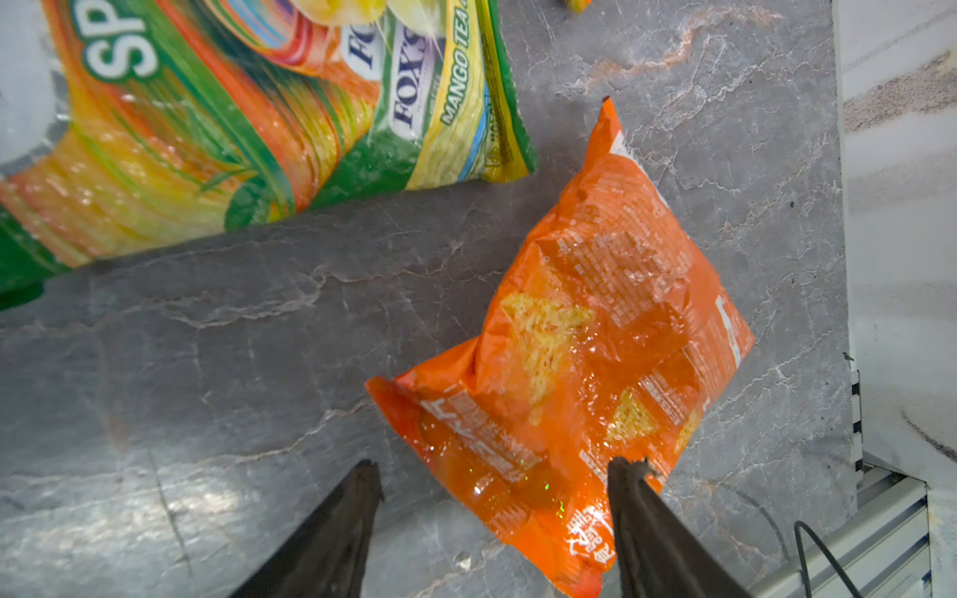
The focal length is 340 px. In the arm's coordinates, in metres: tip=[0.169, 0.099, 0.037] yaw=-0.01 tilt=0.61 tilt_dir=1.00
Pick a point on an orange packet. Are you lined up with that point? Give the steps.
Orange packet: at (585, 336)
Going straight down, the gripper lands at: (476, 464)
Gap right in the image ≈ 0.038 m
Gap up in the image ≈ 0.035 m
Image right, in the arm's axes = (cos(yaw), sin(yaw)) = (cos(-0.01), sin(-0.01)) = (1.000, -0.010)
Image up, in the arm's axes = (-sin(yaw), cos(yaw)) = (0.010, 1.000)
Move = gap right * image right + gap up * image up = 0.038 * (1.000, -0.010) + 0.035 * (0.010, 1.000) = (0.038, 0.035) m
New position = tip + move = (0.169, 0.099) + (0.038, 0.035) = (0.207, 0.134) m
Length of the move = sqrt(0.038^2 + 0.035^2) = 0.052 m
Lined up (within 0.02 m)? 0.052 >= 0.02, so no
